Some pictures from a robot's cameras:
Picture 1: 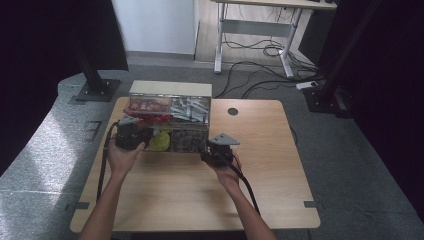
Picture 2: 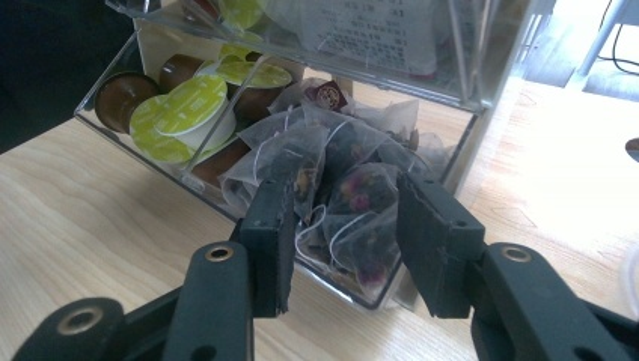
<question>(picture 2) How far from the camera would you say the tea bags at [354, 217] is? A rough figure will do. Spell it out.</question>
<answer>Seventeen centimetres.</answer>
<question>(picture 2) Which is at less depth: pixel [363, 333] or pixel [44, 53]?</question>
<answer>Pixel [363, 333].</answer>
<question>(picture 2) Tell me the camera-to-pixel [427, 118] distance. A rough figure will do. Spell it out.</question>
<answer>Thirty-three centimetres.</answer>
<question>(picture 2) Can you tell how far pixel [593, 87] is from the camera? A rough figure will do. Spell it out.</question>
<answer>One hundred forty-three centimetres.</answer>
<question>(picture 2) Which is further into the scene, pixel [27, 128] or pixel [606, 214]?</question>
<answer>Pixel [27, 128].</answer>
